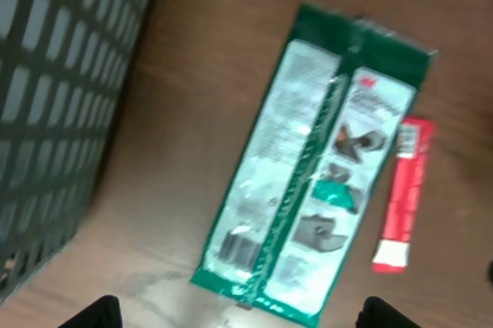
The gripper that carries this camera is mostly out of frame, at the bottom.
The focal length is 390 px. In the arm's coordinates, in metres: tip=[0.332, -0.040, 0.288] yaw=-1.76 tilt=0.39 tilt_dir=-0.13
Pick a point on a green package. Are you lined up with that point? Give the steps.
Green package: at (315, 171)
Going straight down, the gripper lands at: (241, 197)
Gap right in the image ≈ 0.072 m
Gap up in the image ≈ 0.027 m
Image right, in the arm's axes = (cos(yaw), sin(yaw)) = (cos(-1.76), sin(-1.76)) = (-0.188, -0.982)
Image up, in the arm's axes = (-sin(yaw), cos(yaw)) = (0.982, -0.188)
Move = gap right * image right + gap up * image up = 0.072 * (-0.188, -0.982) + 0.027 * (0.982, -0.188) = (0.013, -0.076) m
Goal = tip + move = (0.332, -0.040) + (0.013, -0.076) = (0.345, -0.116) m
Distance to move = sqrt(0.013^2 + (-0.076)^2) = 0.077 m
Lined up (within 0.02 m)? 0.077 >= 0.02, so no
